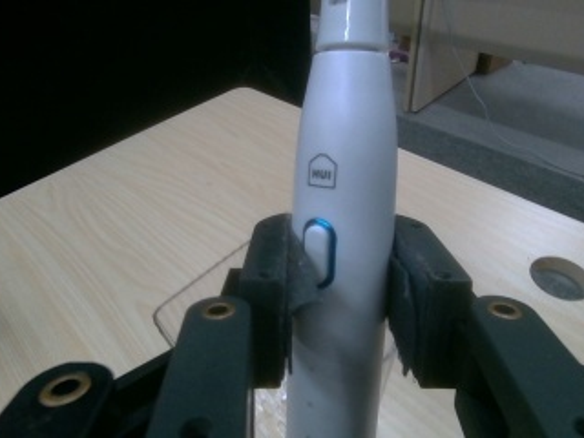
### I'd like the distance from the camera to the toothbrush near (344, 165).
85 millimetres from the camera.

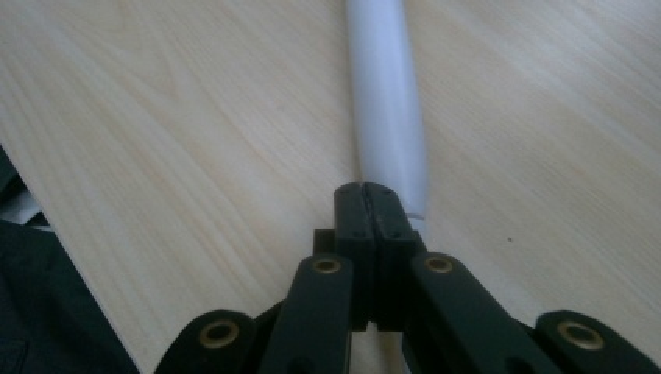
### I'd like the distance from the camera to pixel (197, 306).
112 millimetres from the camera.

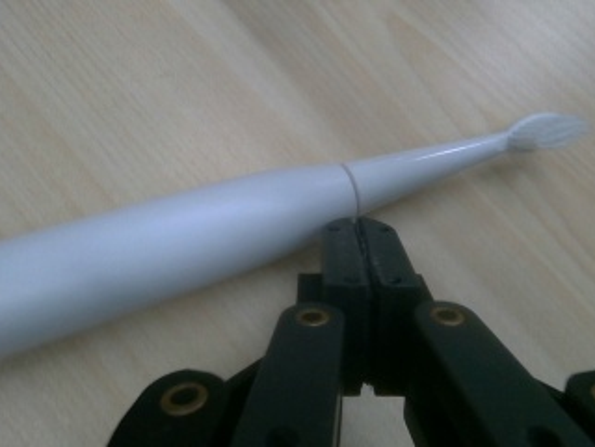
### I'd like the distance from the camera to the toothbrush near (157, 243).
101 millimetres from the camera.

